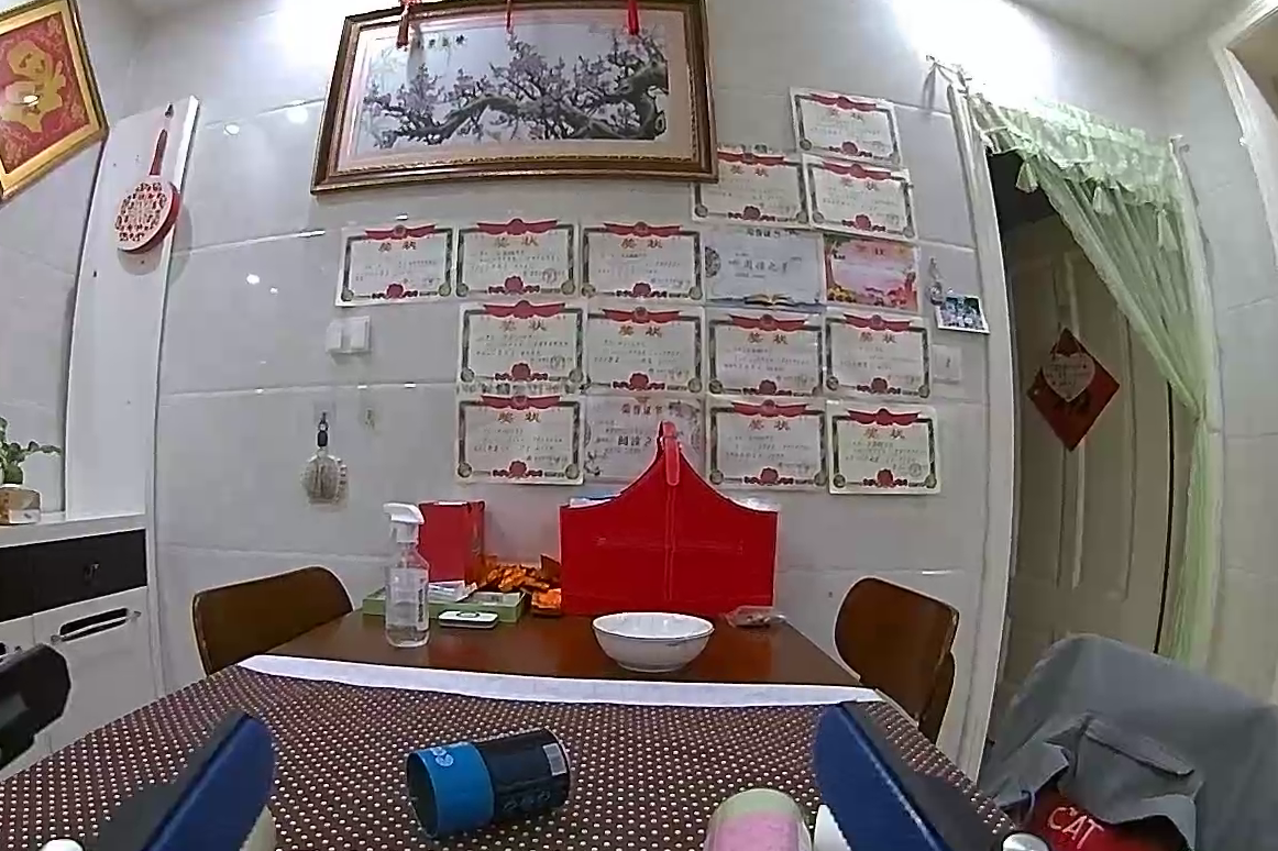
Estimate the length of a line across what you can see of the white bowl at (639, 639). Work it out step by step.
Real span ≈ 14.7 cm
Opposite edges: (598, 642), (706, 642)
Span in pixels = 706 − 598 = 108 px
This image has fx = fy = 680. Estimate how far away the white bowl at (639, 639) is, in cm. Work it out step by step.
Depth = focal length × real span / span in pixels = 680 × 14.7 / 108 = 92.6 cm
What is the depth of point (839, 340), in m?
1.403
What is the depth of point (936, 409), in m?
1.386
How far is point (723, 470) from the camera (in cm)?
144.8
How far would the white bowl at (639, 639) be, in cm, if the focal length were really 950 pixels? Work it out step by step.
Depth = focal length × real span / span in pixels = 950 × 14.7 / 108 = 129.3 cm
